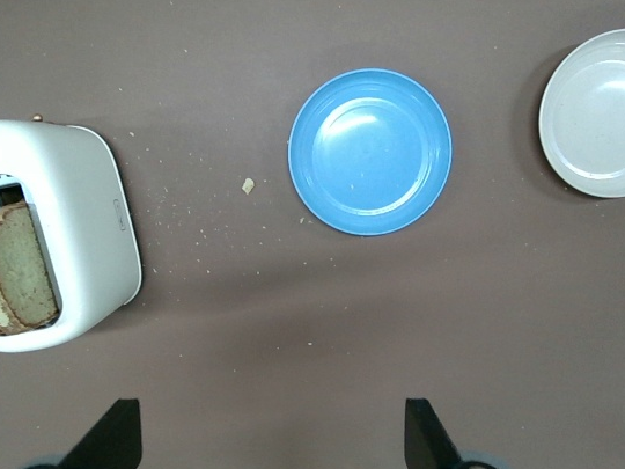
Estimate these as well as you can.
Determine the vector, in centimetres, from the camera's origin to the top bread slice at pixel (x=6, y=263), with components along x right, y down, z forward. -> (-24.6, 2.0, 36.9)
